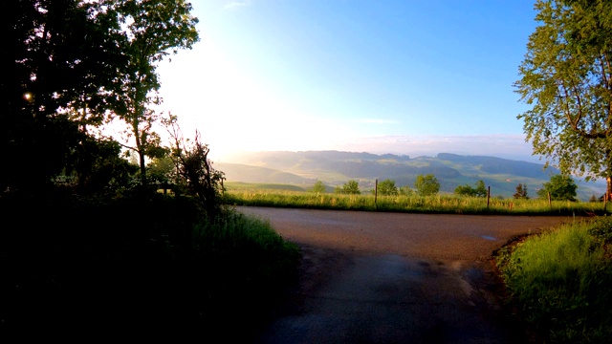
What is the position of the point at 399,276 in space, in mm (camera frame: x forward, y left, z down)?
(6750, -1918, 2155)

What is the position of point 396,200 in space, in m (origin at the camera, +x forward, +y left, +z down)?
(18.97, -5.23, 1.63)

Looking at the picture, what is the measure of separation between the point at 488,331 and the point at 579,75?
19564 mm

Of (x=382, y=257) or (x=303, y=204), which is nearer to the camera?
(x=382, y=257)

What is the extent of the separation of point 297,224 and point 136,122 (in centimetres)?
1064

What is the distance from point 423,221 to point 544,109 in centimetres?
1217

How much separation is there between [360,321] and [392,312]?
23.8 inches

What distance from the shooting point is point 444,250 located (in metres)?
8.96

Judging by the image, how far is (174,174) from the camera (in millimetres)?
8328

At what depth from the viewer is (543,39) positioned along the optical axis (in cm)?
1797

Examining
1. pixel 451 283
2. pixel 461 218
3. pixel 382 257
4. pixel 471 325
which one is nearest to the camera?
pixel 471 325

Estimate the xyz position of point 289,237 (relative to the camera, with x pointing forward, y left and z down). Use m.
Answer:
(10.00, 0.51, 2.00)

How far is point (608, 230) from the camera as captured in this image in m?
8.41

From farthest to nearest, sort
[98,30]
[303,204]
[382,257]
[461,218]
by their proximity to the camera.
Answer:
[303,204]
[461,218]
[98,30]
[382,257]

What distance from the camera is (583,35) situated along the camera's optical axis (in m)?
10.0

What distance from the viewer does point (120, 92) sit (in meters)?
13.5

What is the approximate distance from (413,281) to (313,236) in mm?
4205

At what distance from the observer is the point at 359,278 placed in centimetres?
657

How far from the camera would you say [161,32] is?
57.7 feet

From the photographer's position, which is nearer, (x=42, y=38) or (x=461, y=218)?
(x=42, y=38)

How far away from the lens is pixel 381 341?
14.1 feet

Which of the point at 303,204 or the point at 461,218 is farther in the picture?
the point at 303,204

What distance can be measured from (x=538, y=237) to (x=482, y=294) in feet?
16.8
